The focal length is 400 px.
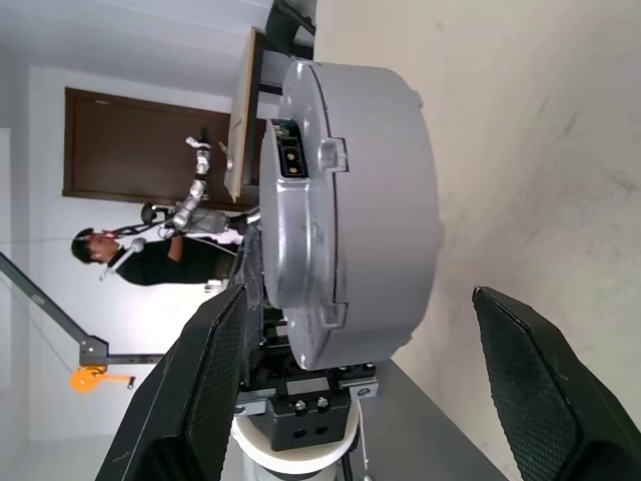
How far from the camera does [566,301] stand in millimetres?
173

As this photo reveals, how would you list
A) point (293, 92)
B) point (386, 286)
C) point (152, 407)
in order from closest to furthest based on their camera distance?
point (152, 407), point (386, 286), point (293, 92)

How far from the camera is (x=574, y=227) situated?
0.17 m

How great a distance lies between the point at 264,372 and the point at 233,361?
0.10 meters

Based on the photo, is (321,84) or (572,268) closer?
(321,84)

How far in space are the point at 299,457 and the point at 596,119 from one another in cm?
20.0

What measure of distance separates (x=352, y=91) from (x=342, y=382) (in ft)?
0.42

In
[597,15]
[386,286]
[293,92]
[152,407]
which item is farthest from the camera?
[597,15]

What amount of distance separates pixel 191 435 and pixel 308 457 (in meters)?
0.14

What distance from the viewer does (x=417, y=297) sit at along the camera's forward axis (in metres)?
0.09

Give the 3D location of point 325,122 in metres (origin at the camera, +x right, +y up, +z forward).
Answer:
(0.002, 0.026, 0.088)

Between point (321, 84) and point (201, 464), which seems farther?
point (321, 84)

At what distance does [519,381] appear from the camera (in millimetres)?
81

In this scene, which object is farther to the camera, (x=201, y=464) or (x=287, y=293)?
(x=287, y=293)

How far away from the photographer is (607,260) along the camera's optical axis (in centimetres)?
15.8

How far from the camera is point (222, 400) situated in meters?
0.08

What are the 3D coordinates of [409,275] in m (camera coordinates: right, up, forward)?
(0.021, -0.009, 0.086)

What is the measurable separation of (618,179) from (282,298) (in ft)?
0.48

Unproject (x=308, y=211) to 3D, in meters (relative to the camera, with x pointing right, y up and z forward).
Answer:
(-0.001, 0.006, 0.095)

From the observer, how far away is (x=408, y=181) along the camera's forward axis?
86 millimetres

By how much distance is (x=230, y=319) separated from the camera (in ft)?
0.28

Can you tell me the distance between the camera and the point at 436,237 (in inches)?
3.38

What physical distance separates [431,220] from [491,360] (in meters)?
0.04
